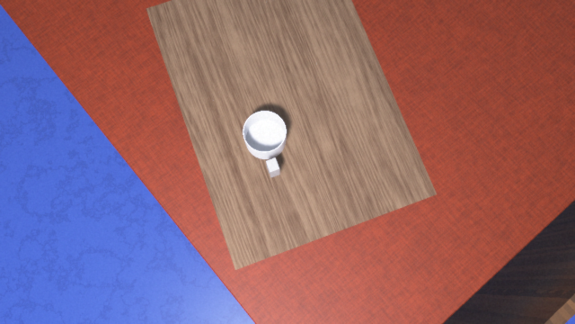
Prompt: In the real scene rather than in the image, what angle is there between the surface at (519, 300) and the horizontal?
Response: approx. 90°

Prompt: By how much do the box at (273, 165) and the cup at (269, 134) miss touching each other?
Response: approx. 1.2 cm

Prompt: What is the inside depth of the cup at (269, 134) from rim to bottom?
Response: approx. 4.8 cm

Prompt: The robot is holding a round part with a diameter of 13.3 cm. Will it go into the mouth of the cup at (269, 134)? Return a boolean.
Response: false

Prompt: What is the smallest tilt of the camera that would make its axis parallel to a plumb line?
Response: approx. 13°

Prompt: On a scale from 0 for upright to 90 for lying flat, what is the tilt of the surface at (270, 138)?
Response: approx. 90°

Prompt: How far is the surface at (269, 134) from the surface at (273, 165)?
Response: approx. 8.2 cm

